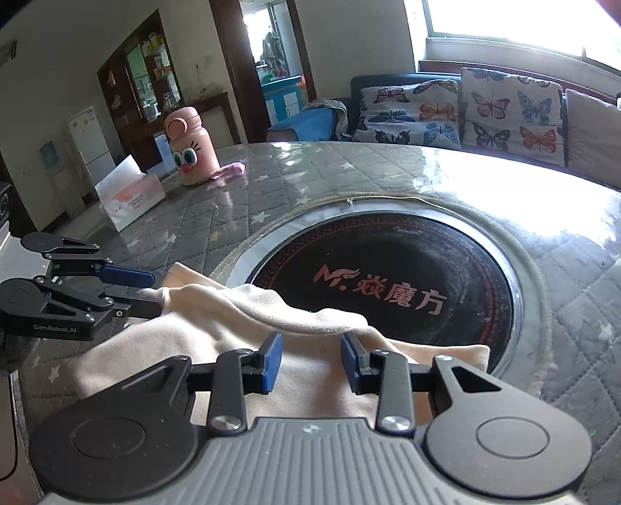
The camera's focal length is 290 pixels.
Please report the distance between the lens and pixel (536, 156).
Maybe 106 cm.

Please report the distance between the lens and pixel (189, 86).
Maybe 240 cm.

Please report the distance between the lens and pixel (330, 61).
Maybe 165 cm.

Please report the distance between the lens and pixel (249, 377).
Maybe 9 cm.

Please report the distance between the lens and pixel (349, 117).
Maybe 158 cm.

